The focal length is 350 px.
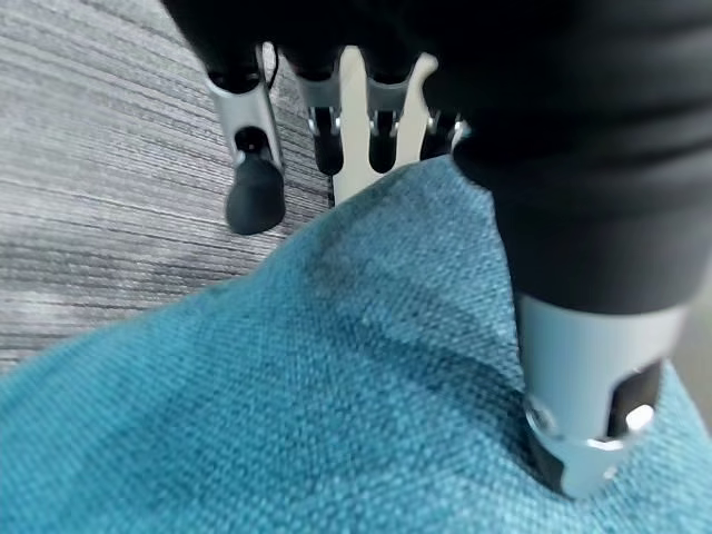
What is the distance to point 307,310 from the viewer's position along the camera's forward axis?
11.1 cm

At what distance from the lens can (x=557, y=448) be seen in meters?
0.074

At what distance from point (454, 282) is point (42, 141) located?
0.528 meters

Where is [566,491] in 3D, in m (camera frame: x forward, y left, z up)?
(0.080, -0.046, -0.047)

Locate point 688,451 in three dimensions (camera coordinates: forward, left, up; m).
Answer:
(0.090, -0.084, -0.043)

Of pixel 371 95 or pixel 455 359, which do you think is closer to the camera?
pixel 455 359

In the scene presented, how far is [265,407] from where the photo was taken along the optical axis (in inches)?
3.57

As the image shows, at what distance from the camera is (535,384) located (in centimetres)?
7.1

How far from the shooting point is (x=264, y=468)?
80 millimetres

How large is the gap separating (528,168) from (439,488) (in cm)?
6.6

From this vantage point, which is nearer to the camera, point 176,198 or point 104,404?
point 104,404

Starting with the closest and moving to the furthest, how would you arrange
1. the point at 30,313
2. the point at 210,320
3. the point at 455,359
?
the point at 455,359, the point at 210,320, the point at 30,313

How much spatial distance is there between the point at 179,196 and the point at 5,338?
25.0 cm

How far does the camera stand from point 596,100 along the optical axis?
43mm

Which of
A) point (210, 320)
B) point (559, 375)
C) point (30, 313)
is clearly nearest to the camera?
point (559, 375)

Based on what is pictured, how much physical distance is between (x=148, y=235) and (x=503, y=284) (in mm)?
477

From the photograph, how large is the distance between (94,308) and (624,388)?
0.485 meters

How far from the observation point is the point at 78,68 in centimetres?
44.5

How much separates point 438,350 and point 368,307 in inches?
0.96

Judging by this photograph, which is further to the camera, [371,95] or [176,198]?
[176,198]

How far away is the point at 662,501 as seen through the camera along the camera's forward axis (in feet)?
0.268

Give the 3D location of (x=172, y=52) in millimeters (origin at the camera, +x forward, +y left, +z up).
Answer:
(528, 289, 355)

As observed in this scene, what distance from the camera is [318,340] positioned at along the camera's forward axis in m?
0.102
